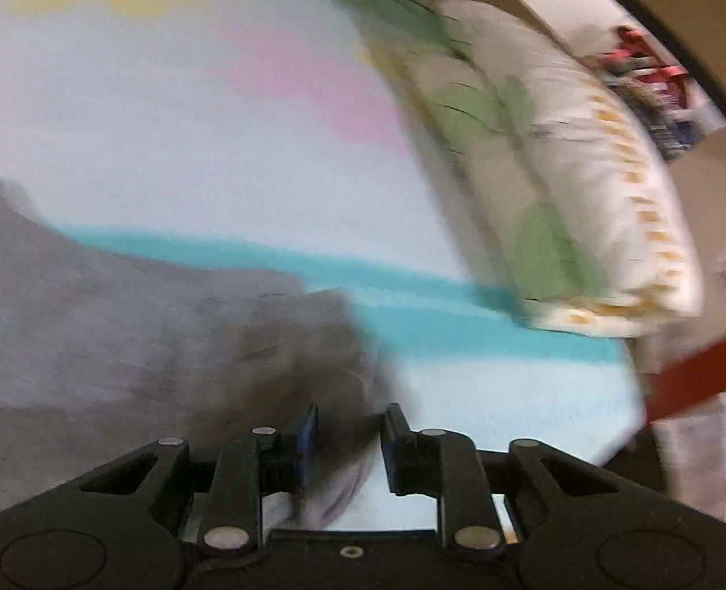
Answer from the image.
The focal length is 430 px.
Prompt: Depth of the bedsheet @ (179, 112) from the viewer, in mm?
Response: 357 mm

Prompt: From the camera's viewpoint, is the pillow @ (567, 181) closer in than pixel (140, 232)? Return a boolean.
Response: false

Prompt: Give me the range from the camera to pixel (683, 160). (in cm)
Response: 75.3 cm

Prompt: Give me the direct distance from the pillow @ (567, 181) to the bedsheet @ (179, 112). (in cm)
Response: 47.6 cm

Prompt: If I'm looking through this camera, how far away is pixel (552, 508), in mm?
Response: 63 mm

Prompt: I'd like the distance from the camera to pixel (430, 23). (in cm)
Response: 115.7 cm

